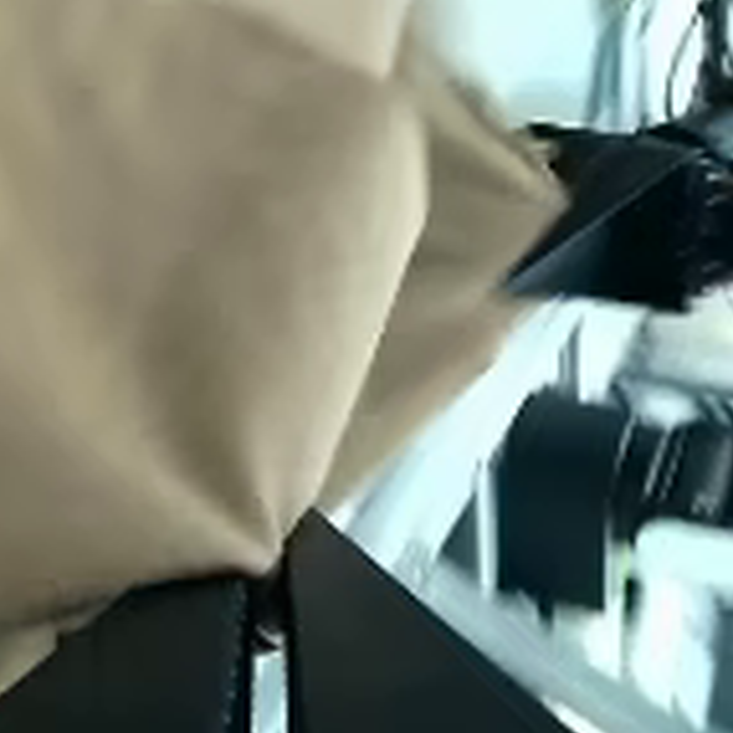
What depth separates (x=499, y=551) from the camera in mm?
795

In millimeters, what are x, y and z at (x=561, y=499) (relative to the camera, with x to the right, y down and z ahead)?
(117, 81, 760)

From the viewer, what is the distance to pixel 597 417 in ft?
2.516

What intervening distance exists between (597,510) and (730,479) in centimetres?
8.4

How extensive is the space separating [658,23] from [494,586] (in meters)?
0.420

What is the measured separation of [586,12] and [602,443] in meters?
0.281

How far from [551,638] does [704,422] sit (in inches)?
9.23

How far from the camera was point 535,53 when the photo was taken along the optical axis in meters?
0.728

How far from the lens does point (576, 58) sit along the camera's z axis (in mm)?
809

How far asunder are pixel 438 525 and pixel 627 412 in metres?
0.155

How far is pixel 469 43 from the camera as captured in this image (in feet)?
2.048

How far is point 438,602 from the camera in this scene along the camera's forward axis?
630 millimetres

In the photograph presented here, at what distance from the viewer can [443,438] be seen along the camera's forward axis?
71.8 cm

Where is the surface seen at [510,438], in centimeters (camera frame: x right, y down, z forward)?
(8.8, 4.4, 77.1)

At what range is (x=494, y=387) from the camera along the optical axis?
77.1cm

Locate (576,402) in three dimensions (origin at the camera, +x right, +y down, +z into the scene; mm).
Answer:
(131, 22, 785)

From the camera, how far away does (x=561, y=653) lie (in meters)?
0.599

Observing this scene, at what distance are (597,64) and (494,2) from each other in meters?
0.236
